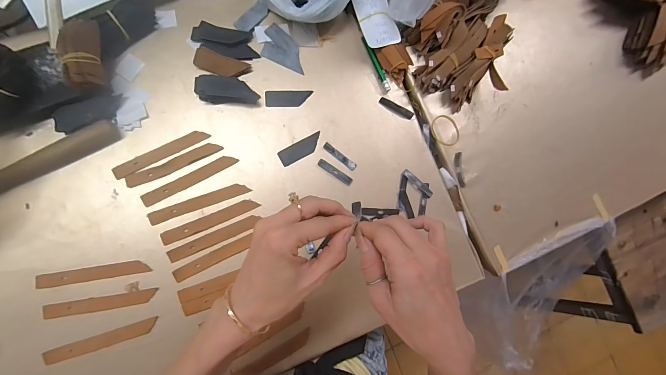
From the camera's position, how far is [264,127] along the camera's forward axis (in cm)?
42.8

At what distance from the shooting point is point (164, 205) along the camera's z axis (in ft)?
1.319

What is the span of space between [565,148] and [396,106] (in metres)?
0.273

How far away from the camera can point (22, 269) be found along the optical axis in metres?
0.366

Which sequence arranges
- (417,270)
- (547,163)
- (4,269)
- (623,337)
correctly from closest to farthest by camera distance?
(417,270)
(4,269)
(547,163)
(623,337)

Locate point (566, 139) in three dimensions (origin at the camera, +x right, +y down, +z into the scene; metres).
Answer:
(0.359, -0.075, 0.482)

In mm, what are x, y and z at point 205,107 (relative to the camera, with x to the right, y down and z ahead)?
(-171, -107, 420)

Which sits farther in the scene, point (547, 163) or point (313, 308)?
point (547, 163)

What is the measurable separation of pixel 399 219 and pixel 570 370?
141.5cm

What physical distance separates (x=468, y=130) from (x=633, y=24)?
13.31 inches

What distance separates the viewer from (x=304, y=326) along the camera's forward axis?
0.406 m

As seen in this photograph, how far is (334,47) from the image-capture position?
452 millimetres

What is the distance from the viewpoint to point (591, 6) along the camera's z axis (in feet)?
1.678

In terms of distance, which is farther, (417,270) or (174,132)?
(174,132)

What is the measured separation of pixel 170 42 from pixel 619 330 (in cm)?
171.8

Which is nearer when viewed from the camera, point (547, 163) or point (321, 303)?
point (321, 303)

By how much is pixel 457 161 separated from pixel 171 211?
1.293ft

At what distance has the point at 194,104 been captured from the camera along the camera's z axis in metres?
0.417

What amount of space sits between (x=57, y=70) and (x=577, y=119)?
0.723m

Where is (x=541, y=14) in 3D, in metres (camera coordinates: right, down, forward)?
(0.329, -0.273, 0.494)

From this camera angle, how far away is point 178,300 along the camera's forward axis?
1.278 ft

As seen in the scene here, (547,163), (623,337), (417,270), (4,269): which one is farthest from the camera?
(623,337)

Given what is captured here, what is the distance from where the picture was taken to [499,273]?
17.51 inches
